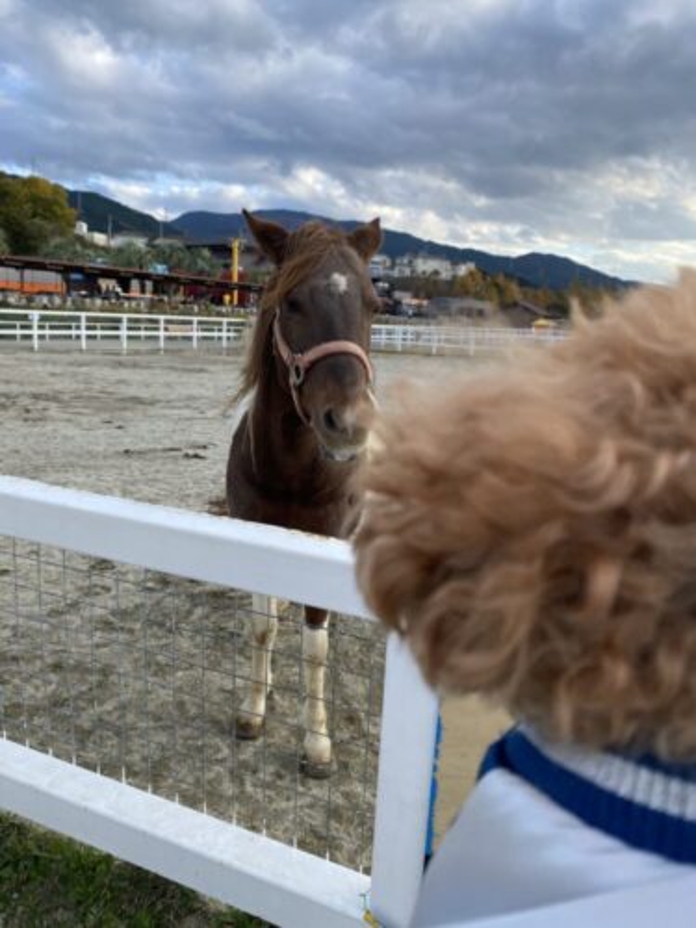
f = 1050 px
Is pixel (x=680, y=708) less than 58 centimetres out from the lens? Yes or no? no
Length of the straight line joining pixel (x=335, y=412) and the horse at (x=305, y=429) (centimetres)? 23.5 centimetres
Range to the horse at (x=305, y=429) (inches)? 113.5 inches
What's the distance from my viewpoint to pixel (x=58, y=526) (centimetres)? 193.2 centimetres
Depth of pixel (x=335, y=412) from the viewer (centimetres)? 266.6 centimetres
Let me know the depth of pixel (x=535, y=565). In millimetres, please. 1197 millimetres
